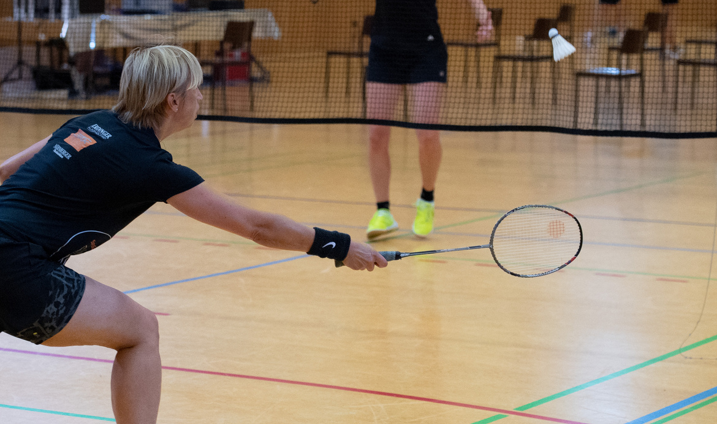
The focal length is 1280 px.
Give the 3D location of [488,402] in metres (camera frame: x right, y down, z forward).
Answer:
(0.44, 0.64, 4.31)

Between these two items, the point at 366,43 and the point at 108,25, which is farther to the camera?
the point at 366,43

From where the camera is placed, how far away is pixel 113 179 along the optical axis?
3.15m

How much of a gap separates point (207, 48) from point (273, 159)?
23.2 ft

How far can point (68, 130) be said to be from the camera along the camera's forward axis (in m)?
3.26

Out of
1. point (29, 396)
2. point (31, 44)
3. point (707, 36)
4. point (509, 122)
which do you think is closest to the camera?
point (29, 396)

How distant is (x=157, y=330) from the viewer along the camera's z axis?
10.8 feet

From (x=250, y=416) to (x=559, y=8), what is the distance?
1360 centimetres

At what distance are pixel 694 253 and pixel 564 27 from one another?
9.60 meters

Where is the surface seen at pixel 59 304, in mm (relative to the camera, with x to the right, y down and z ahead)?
(-736, 228, 3132)

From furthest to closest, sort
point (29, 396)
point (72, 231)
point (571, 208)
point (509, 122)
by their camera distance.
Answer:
point (509, 122) > point (571, 208) > point (29, 396) > point (72, 231)

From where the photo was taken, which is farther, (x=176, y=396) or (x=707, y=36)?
(x=707, y=36)

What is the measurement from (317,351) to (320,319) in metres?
0.48

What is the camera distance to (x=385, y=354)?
16.0 ft

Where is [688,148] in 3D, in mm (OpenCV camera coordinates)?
(2877, -551, 11285)

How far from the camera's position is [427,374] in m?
4.63

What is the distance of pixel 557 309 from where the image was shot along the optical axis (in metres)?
5.60

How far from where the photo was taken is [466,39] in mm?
19551

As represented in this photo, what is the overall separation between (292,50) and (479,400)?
48.6ft

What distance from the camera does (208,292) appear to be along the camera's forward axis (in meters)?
5.86

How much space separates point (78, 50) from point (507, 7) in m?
8.33

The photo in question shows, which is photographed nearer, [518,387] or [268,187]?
[518,387]

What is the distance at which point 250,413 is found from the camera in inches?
164
